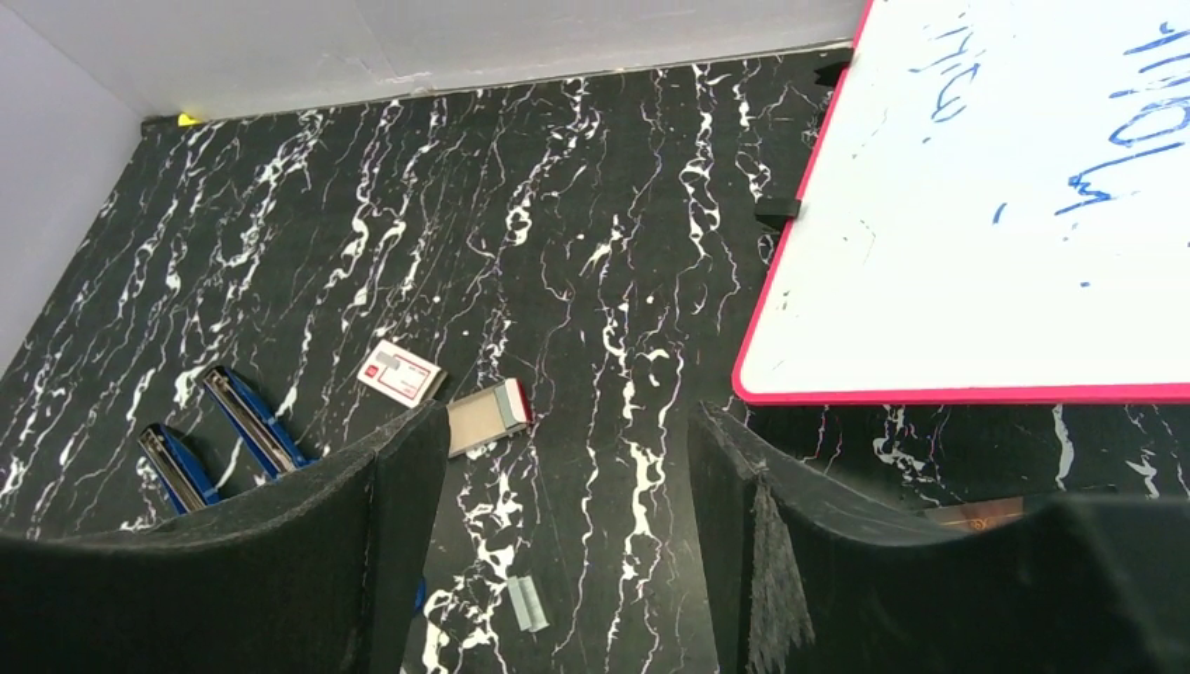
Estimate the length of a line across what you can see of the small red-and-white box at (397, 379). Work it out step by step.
Physical size ≈ 3.9 cm
Endpoints: (389, 396), (411, 352)
Size in the image = sqrt((411 - 389)^2 + (396 - 352)^2) = 49 px
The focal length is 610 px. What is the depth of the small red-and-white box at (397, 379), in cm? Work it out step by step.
Distance from the camera = focal length * physical size / size in the image = 610 * 3.9 / 49 = 48.6 cm
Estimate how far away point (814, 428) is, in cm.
40.0
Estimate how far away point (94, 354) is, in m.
0.62
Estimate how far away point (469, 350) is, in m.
0.50
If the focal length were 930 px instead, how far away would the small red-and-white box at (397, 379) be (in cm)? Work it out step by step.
Distance from the camera = focal length * physical size / size in the image = 930 * 3.9 / 49 = 74.0 cm
